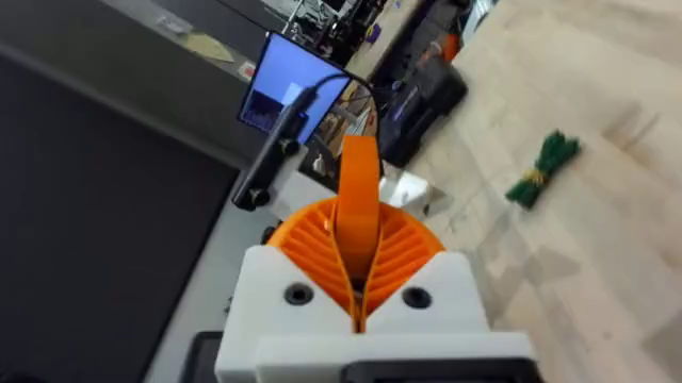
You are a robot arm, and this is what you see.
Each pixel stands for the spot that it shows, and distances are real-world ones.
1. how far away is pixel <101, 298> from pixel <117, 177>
approx. 102 centimeters
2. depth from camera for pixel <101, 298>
approx. 227 centimeters
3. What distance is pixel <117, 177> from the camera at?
approx. 293 centimeters
